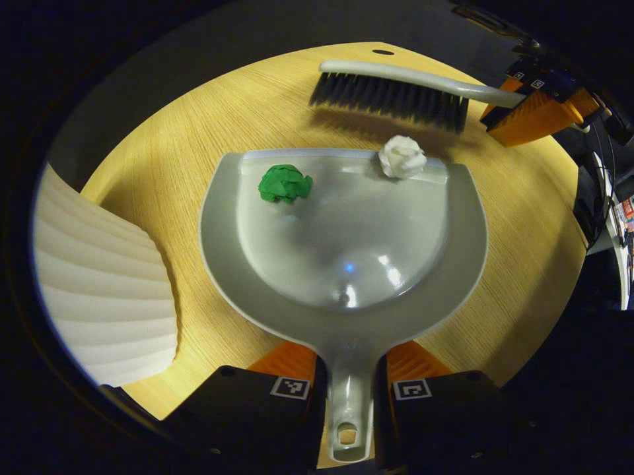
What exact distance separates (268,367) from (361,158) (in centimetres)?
18.7

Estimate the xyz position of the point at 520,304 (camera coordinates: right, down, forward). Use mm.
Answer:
(240, 93, 151)

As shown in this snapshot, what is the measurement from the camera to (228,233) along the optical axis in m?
0.160

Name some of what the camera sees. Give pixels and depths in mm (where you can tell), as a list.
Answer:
- dustpan (349, 263): 160 mm
- broom (401, 88)
- white bin (104, 283)
- white scrap (401, 157): 145 mm
- green scrap (284, 183): 160 mm
- bench (189, 152)

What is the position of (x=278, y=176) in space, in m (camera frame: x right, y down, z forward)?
(-0.031, -0.054, 0.158)

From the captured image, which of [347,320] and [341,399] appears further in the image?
[347,320]

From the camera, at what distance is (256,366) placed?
0.084 metres

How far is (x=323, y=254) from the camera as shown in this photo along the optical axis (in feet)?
0.538

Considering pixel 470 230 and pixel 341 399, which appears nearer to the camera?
pixel 341 399

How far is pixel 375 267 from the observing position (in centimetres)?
15.7

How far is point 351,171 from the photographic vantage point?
0.175 meters

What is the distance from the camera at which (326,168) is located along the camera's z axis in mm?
176

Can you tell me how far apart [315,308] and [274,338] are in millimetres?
62

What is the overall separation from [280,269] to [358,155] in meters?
0.129

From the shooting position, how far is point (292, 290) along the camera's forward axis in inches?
6.13

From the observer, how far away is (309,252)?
16.5cm

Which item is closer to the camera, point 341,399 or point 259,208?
point 341,399

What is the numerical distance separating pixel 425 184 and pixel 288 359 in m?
0.188
